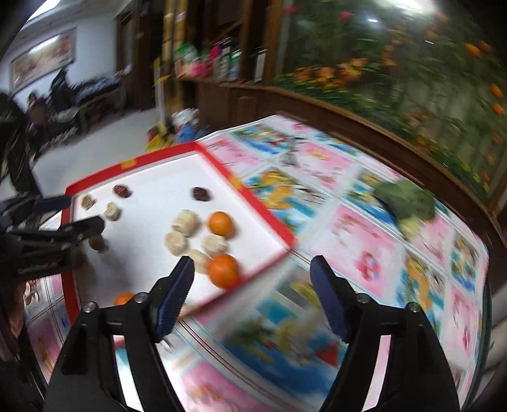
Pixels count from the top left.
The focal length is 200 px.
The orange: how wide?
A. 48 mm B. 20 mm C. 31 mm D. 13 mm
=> C
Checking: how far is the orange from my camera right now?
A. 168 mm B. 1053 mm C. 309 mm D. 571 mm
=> A
